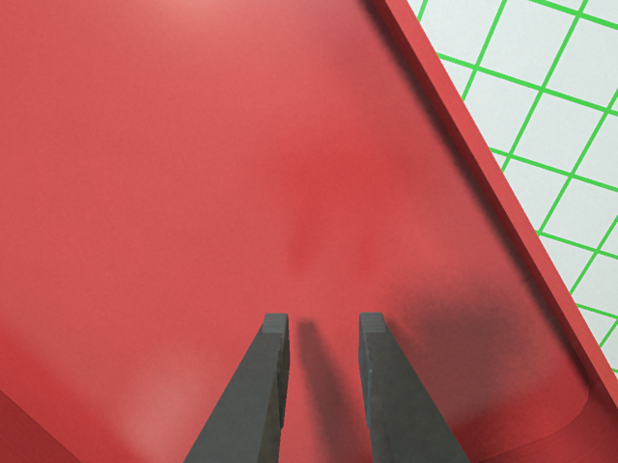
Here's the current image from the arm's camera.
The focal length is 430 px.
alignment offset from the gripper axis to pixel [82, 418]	10.8 cm to the left; 6.9 cm down.
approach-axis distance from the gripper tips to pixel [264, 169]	2.8 cm.
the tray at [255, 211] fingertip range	4.9 cm.
